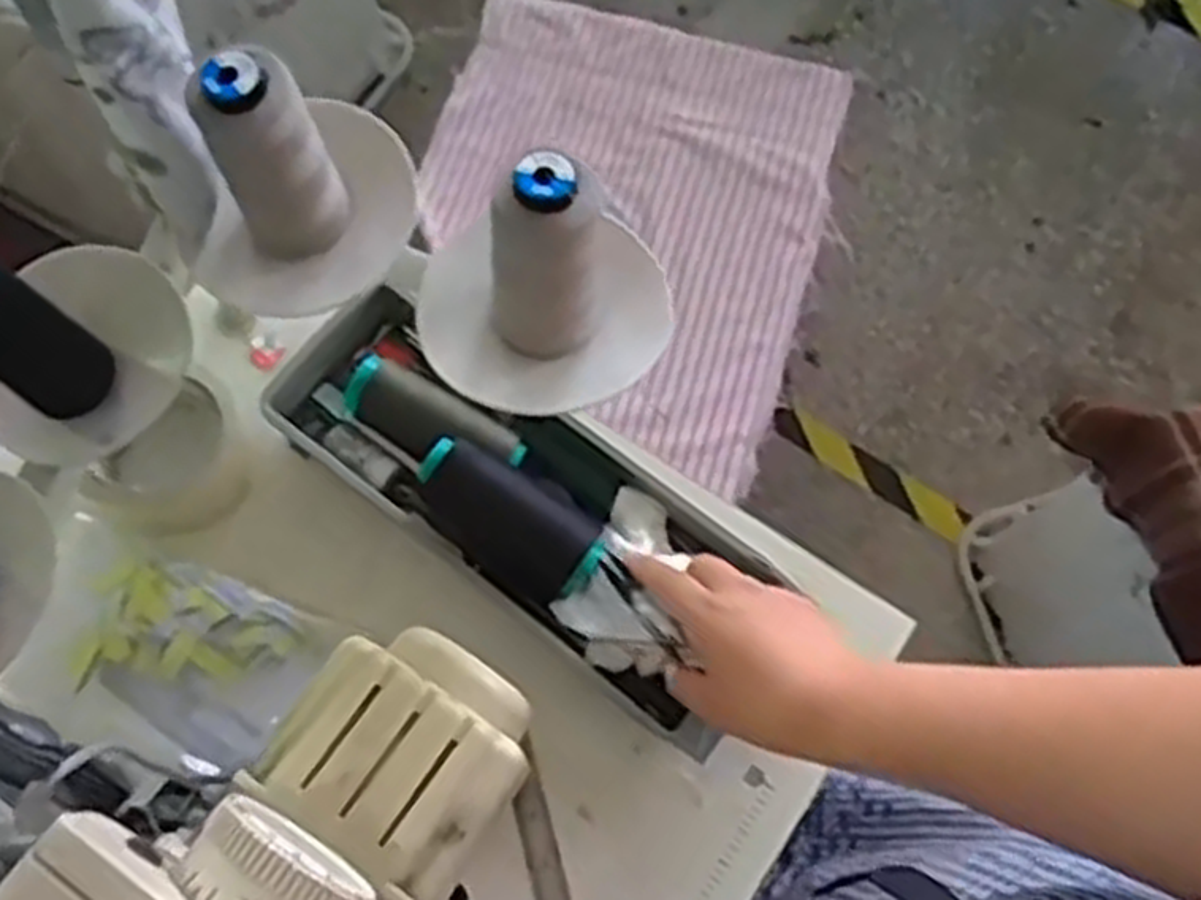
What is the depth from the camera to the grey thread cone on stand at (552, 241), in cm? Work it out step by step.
Edge pixels: (544, 149), (544, 359)
True size across the view ≈ 9.4 cm
Size in the image = 359 - 149 = 210 px
Focal length ≈ 1200 px
Depth = focal length × true size / size in the image = 1200 × 9.4 / 210 = 53.7 cm
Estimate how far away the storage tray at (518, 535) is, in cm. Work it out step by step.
Edge pixels: (271, 381), (720, 737)
True size across the view ≈ 34.5 cm
Size in the image = √((720 - 271)² + (737 - 381)²) = 573 px
Depth = focal length × true size / size in the image = 1200 × 34.5 / 573 = 72.3 cm
